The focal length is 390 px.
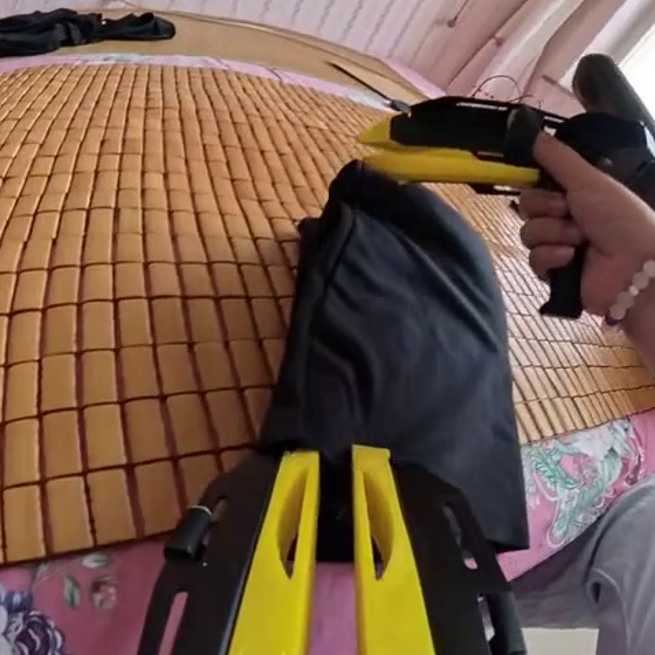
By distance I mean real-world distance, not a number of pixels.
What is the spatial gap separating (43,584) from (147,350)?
0.158m

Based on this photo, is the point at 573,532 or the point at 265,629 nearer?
the point at 265,629

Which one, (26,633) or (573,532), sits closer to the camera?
(26,633)

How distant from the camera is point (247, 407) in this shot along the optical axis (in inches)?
9.66

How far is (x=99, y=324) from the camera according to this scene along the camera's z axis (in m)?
0.247

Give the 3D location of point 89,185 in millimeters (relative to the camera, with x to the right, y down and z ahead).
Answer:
(-240, -161, 355)

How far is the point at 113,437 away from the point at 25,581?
3.74 inches

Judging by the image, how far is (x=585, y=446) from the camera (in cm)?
37.1

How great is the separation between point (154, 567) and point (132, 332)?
0.157m

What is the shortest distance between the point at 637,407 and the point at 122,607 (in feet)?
2.322

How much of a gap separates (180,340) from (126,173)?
0.252m

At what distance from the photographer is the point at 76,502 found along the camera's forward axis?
16.6cm

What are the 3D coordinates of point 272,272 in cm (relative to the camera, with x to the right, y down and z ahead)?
(-4.9, -5.1, 34.8)

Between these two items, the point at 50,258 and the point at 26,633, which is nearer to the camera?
the point at 26,633

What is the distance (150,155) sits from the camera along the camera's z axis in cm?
43.2

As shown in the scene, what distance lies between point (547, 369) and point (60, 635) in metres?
0.519

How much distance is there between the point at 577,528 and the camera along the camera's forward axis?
0.325 meters

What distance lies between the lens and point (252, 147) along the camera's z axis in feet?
1.717

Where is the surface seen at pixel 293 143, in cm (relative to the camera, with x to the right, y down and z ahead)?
(-5.2, -28.7, 57.9)

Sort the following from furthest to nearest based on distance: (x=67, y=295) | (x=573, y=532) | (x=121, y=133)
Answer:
(x=121, y=133) > (x=573, y=532) > (x=67, y=295)

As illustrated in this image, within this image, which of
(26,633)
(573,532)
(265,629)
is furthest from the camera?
(573,532)

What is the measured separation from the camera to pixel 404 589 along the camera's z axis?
64 mm

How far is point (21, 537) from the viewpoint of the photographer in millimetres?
142
